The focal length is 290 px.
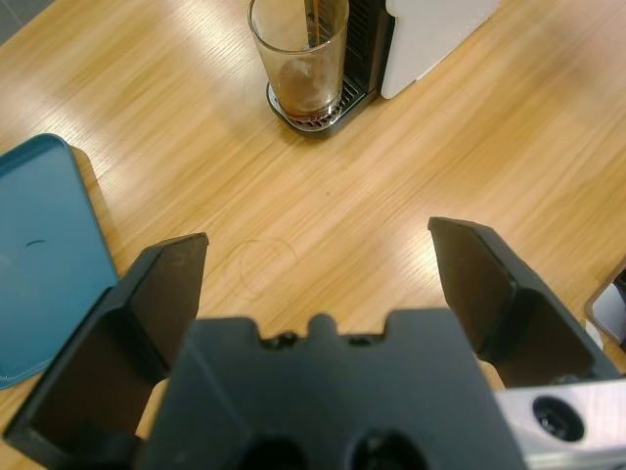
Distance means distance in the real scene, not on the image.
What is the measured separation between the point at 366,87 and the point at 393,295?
19.5 cm

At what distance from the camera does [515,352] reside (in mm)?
79

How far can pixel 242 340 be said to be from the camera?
0.05 metres

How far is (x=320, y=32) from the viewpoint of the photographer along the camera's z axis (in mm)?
256

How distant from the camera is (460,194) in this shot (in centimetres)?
28.1

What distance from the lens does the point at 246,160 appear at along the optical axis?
29.8 centimetres

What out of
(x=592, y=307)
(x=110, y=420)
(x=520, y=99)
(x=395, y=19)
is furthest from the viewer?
(x=520, y=99)

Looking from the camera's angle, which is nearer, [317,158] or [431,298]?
[431,298]

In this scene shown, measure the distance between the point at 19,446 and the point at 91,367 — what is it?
0.02m

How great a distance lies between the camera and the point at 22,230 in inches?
11.61

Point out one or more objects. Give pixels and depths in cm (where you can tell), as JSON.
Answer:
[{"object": "blue tray", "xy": [44, 251], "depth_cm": 29.0}, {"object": "coffee", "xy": [306, 85], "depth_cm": 22.7}, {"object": "glass", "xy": [298, 59]}, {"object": "white machine", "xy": [431, 35], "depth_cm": 25.2}]

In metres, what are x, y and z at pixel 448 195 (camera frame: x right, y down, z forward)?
(0.125, -0.057, 0.282)

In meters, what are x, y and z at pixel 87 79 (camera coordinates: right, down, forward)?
(-0.263, -0.197, 0.323)

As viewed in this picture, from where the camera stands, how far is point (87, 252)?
287mm

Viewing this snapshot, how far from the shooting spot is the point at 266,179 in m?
0.29

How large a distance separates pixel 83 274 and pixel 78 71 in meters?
0.24

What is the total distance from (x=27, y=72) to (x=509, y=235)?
0.56 m

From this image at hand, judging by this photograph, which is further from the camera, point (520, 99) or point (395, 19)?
point (520, 99)
